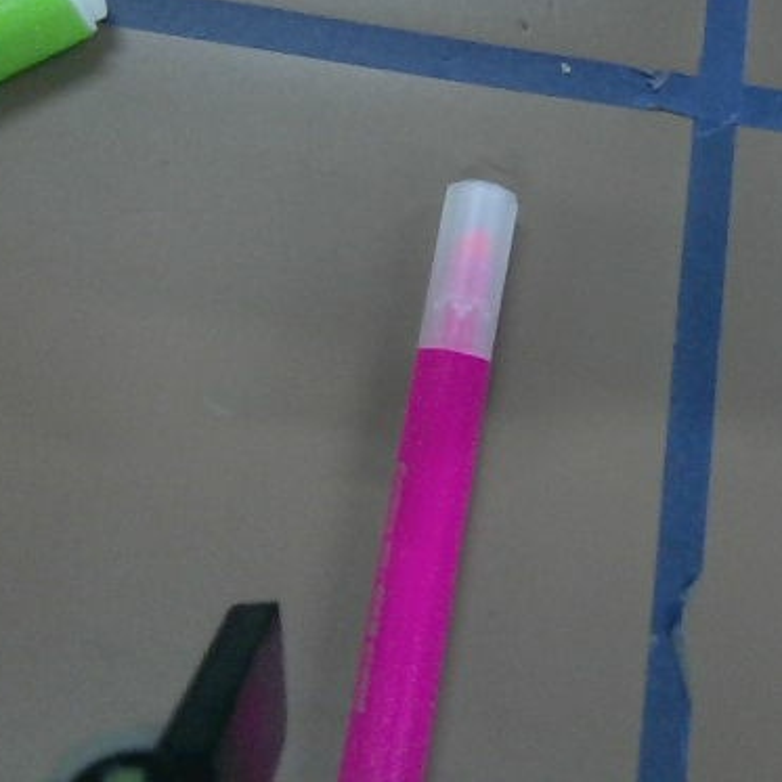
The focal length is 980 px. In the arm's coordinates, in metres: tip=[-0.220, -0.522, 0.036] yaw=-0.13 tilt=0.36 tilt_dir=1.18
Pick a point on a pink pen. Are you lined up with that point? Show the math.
Pink pen: at (391, 730)
Spot straight below the gripper: (517, 607)
Error right in the picture ≈ -0.026 m
Error up in the picture ≈ -0.020 m
Picture right, in the arm's axes = (cos(yaw), sin(yaw)) = (cos(-0.13), sin(-0.13)) = (0.992, -0.130)
Picture up, in the arm's axes = (-sin(yaw), cos(yaw)) = (0.130, 0.992)
Move = error right · picture right + error up · picture up = -0.026 · (0.992, -0.130) + (-0.020) · (0.130, 0.992) = (-0.028, -0.016) m
Target = tip + move = (-0.220, -0.522) + (-0.028, -0.016) = (-0.248, -0.538) m
Length of the move = √((-0.028)² + (-0.016)²) = 0.032 m
Lined up (within 0.02 m)? 0.032 ≥ 0.02, so no
